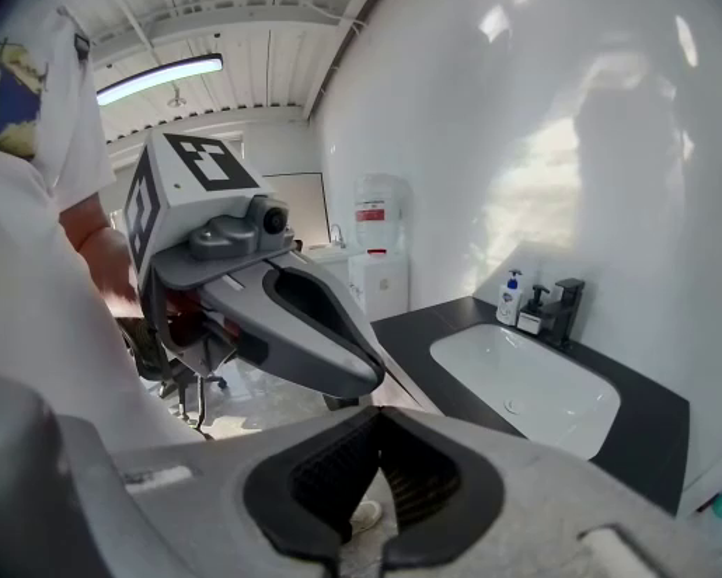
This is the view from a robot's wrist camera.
> distance from camera to the pump bottle at [509, 300], in centimetres?
53.3 centimeters
> Compared with the spot at [389, 107], is the spot at [436, 122] closer to the camera? True or false?
True
> Is the spot at [561, 434] further away from the camera than the spot at [433, 278]? True or false?
False
> is the spot at [203, 286] nearer to camera compared to the spot at [359, 135]
True or false?
True
> How much distance separates the camera from the spot at [442, 135], in centimetres?
76.3 centimeters
> How much distance lies between the pump bottle at [509, 300] and the spot at [561, 434], point to point, in centimetres?
38.3 centimeters
> Find the real distance, not the image one, between the spot at [359, 135] and the spot at [433, 278]. In centimetres, please.
132.0 centimeters
